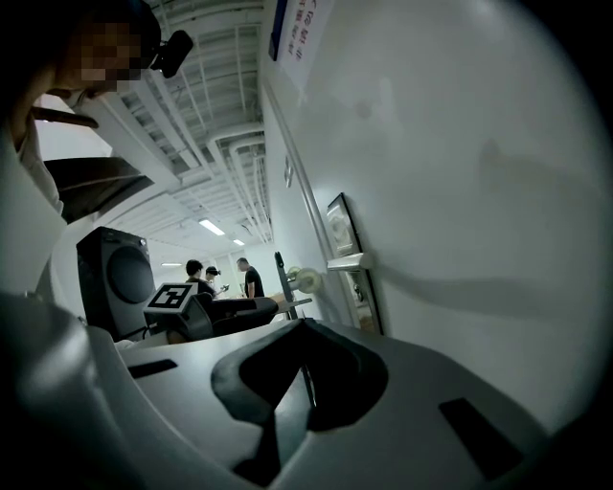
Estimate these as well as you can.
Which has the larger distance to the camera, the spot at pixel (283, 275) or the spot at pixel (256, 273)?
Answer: The spot at pixel (256, 273)
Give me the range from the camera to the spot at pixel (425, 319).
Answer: About 0.15 m
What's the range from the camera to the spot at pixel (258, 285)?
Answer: About 2.47 m
